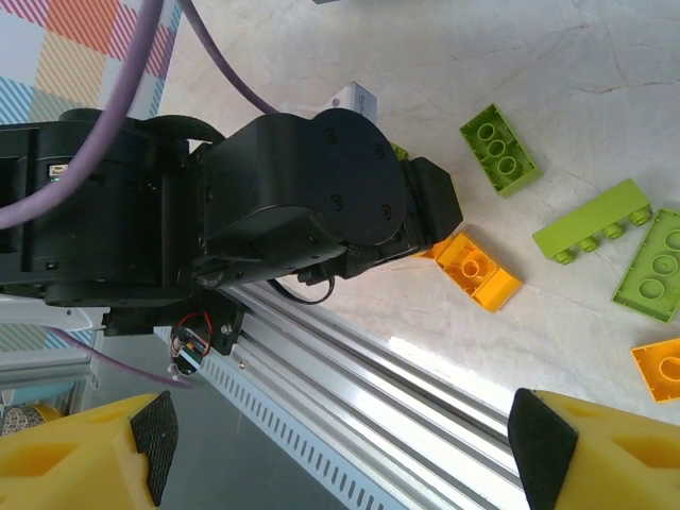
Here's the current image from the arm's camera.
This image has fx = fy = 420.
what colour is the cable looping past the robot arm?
dusty purple
Side offset from my fingertips to the yellow brick at pixel x=478, y=271?
10.3 cm right, roughly.
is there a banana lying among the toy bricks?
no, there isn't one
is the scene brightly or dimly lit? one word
brightly
How far ahead, along the approach direction, is the yellow brick at pixel x=478, y=271 from the gripper fingers?
Estimated 20.3 cm.
